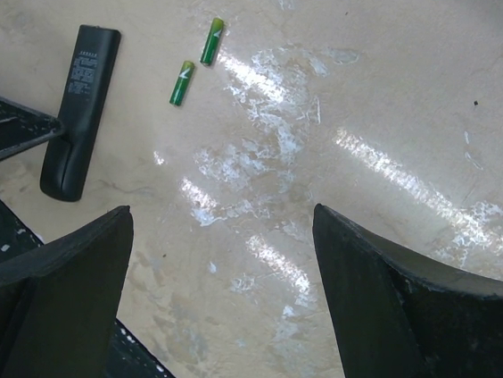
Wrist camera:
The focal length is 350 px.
<question>What depth would a depth sensor at the camera report for the black remote control (inches)? Round it. Leave out the unit.</question>
<answer>14</answer>
<question>Is the black remote control's width under 4 inches?</question>
<answer>yes</answer>
<question>Check the length of the black remote control. In inches, please. Round it. Leave out the unit.</question>
<answer>7</answer>
<question>What's the z-distance of the green battery near column 212, row 42 from the camera (inches)? Round it. Leave out the unit.</question>
<answer>13</answer>
